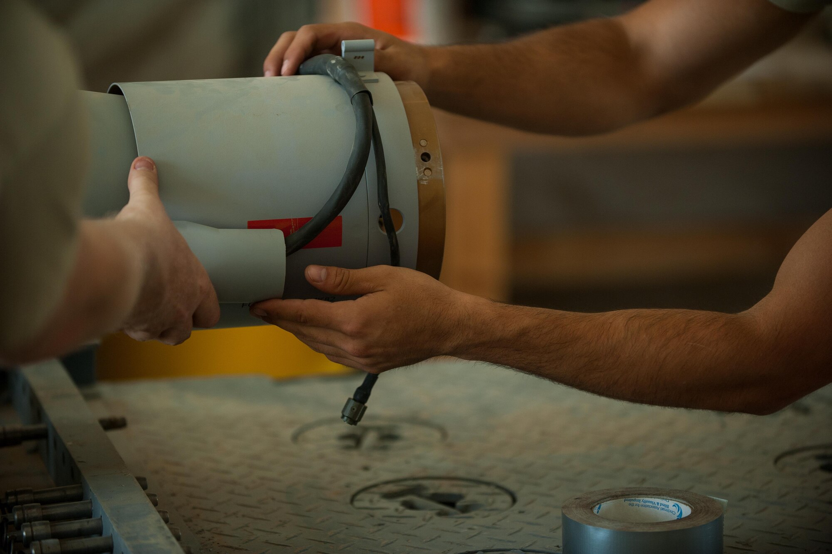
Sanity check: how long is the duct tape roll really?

~12.3 cm

